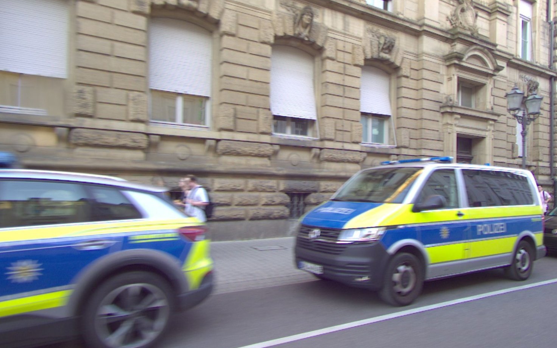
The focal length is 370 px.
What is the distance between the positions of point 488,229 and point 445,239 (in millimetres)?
1144

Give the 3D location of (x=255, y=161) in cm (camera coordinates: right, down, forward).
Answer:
(-64, -36, 1090)

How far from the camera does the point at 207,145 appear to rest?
1039 cm

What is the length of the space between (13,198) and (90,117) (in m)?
6.47

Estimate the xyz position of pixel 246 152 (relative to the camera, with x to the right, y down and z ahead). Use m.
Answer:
(-0.90, -0.60, 10.76)

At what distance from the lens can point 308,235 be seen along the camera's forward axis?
17.4 ft

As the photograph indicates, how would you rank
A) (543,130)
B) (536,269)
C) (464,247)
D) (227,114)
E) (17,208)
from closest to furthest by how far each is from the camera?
(17,208)
(464,247)
(536,269)
(227,114)
(543,130)

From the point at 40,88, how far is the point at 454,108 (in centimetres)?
1371

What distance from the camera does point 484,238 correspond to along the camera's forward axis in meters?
5.76

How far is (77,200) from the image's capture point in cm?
326

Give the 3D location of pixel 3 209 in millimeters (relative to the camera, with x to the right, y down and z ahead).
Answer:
(-2182, 274, 3047)

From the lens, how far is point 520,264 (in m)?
6.38

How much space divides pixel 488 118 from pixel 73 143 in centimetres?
1544

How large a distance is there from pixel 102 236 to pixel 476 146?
16361 mm

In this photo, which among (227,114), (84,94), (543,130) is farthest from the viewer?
(543,130)

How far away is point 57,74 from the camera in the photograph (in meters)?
9.08

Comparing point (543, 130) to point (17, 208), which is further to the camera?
point (543, 130)

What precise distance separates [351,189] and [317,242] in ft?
2.80

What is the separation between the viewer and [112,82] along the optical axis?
9.18m

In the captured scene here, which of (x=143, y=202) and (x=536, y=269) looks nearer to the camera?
(x=143, y=202)

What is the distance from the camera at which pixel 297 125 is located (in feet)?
41.0

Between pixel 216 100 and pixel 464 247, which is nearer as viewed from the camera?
pixel 464 247

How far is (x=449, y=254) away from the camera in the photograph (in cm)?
528
